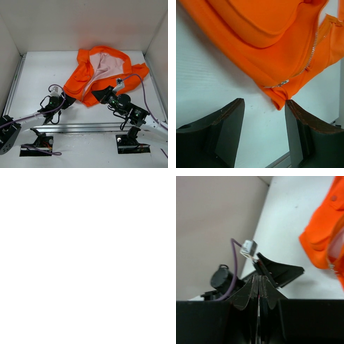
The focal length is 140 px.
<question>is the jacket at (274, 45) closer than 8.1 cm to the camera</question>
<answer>no</answer>
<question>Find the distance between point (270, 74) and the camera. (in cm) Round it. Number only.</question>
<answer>17</answer>
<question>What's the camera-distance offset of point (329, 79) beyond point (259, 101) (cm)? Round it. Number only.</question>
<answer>30</answer>
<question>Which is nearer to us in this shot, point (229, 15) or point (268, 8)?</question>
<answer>point (229, 15)</answer>
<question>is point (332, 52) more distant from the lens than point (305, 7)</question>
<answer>yes</answer>
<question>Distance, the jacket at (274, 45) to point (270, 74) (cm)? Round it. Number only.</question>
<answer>5</answer>
